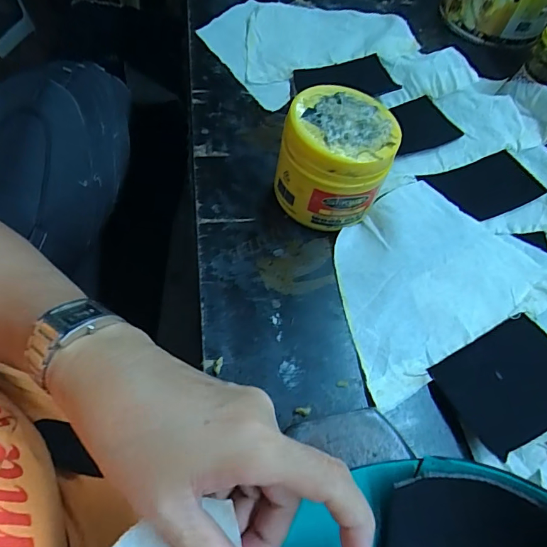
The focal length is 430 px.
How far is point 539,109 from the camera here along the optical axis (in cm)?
43.5

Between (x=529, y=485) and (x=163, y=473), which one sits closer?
(x=163, y=473)

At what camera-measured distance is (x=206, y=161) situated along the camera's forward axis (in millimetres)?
437

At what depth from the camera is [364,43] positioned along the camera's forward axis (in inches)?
19.33

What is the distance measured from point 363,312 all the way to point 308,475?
0.661ft

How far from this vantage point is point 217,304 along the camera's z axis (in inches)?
13.87

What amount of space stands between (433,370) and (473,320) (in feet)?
0.193

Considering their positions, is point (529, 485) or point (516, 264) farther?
point (516, 264)

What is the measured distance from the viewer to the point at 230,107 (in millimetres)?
475

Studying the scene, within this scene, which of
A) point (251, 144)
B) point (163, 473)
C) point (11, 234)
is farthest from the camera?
point (251, 144)

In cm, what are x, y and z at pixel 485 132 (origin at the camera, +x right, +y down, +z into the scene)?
(21.9, -14.5, 44.6)

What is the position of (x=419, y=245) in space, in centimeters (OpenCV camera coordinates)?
(12.8, -2.4, 37.9)

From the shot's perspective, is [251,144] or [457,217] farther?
[251,144]

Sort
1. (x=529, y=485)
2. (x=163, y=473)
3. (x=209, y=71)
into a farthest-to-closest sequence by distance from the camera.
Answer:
(x=209, y=71) → (x=529, y=485) → (x=163, y=473)

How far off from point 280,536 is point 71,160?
1.564 feet

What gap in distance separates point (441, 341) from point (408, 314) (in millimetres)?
33

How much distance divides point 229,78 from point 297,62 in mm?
80

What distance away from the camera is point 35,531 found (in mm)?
223

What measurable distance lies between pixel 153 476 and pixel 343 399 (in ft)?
0.583

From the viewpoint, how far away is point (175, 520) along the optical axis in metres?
0.186

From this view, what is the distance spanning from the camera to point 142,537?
0.209 metres

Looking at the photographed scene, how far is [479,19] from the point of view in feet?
1.785

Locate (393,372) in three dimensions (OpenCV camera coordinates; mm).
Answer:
(94, 78, 339)
